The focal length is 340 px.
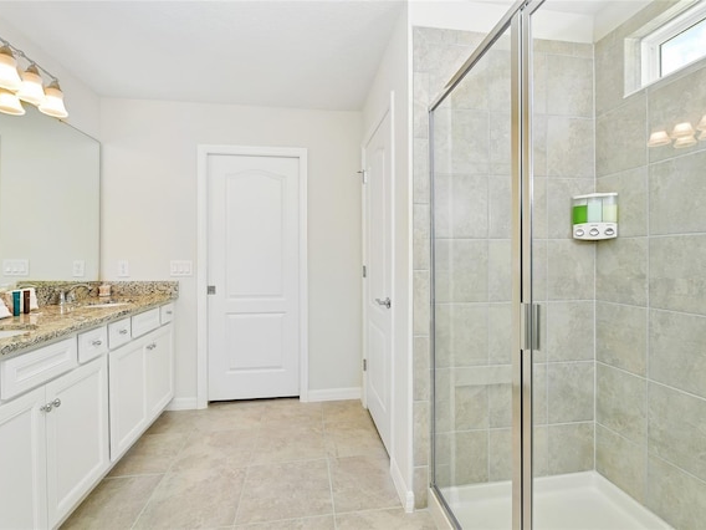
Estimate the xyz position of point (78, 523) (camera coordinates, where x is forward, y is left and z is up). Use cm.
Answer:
(154, 126, -118)

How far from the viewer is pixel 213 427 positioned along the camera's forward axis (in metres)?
2.42

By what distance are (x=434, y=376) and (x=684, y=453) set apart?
0.99 metres

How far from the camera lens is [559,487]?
1459 millimetres

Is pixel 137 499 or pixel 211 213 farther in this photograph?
pixel 211 213

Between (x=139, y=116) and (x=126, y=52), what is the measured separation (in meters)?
0.67

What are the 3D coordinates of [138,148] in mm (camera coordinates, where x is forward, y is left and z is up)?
(2678, 1708, 924)

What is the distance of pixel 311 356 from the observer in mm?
2865

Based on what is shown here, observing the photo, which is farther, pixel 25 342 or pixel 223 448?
pixel 223 448

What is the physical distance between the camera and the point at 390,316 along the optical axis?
192 cm

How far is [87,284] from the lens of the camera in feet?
8.09

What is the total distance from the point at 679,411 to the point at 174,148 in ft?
11.2

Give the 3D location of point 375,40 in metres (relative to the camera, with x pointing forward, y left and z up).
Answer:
(1.98, -0.13, 1.31)

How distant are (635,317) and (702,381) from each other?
31cm

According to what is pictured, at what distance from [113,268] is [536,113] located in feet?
9.72

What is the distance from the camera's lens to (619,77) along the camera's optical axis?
152 centimetres

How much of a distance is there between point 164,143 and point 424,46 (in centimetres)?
214

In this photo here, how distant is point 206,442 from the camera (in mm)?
2227

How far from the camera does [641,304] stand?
4.88ft

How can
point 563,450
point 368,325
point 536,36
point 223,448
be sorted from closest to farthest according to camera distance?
point 536,36
point 563,450
point 223,448
point 368,325

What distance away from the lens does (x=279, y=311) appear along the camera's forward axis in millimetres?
2874

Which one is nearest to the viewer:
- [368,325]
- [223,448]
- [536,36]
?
[536,36]

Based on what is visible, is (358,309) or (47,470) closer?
(47,470)
